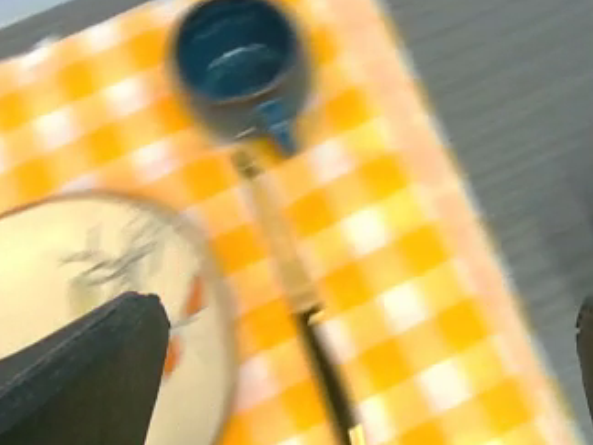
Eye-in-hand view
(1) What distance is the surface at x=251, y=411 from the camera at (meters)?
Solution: About 0.422 m
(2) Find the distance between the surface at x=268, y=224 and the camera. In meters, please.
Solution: About 0.455 m
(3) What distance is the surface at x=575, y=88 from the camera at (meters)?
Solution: About 0.458 m
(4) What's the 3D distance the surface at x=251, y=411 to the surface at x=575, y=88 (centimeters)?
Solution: About 29.1 cm
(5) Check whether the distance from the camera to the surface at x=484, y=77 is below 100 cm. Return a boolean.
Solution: True
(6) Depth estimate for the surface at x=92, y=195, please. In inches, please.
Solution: About 17.8 in
